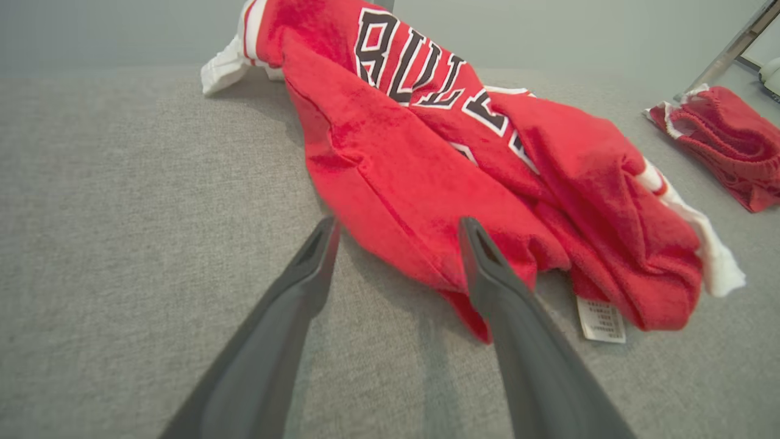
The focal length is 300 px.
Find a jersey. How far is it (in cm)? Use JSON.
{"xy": [439, 159], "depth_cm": 15.1}
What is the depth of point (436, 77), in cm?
18.2
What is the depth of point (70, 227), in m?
0.12
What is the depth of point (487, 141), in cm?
14.9
